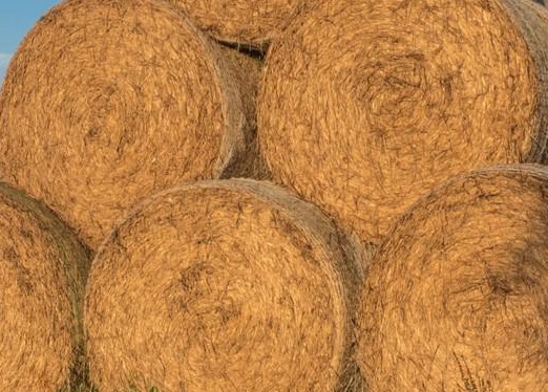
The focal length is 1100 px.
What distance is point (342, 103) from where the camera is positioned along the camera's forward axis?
6080 millimetres

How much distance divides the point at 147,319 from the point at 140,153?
102cm

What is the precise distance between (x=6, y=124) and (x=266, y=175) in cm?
182

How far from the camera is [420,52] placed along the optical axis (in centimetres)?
588

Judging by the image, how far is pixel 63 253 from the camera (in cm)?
678

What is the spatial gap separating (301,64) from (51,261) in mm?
1962

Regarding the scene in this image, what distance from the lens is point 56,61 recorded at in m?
7.00

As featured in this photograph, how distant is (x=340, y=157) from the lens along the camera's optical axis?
6084 millimetres

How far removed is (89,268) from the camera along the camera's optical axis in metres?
6.83

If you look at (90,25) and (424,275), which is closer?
(424,275)

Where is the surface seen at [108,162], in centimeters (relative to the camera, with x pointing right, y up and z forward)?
(-102, 21, 680)

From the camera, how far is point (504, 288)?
208 inches

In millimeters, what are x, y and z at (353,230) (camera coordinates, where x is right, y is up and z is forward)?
(442, -188, 6133)

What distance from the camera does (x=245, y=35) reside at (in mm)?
6696

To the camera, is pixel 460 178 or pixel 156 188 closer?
pixel 460 178

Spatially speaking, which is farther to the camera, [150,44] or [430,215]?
[150,44]

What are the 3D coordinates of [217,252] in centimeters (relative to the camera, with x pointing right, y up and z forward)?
(-31, -31, 610)

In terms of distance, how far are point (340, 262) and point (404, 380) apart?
0.72m

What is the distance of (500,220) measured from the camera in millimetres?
5323

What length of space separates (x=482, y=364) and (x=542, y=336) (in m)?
0.32

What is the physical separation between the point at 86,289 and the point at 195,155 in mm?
1033
